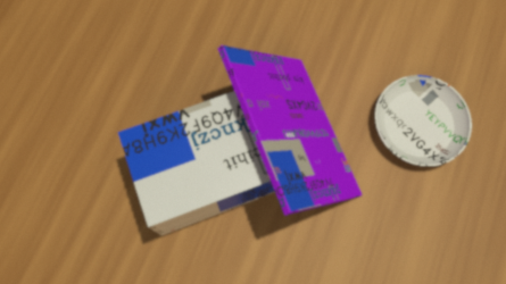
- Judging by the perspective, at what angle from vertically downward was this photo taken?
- 16°.
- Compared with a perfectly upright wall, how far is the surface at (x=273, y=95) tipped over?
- 43°.
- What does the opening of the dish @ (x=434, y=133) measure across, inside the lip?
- 5 cm.
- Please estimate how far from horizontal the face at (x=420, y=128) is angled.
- 0°.
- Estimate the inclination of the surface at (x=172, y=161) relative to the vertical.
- 90°.
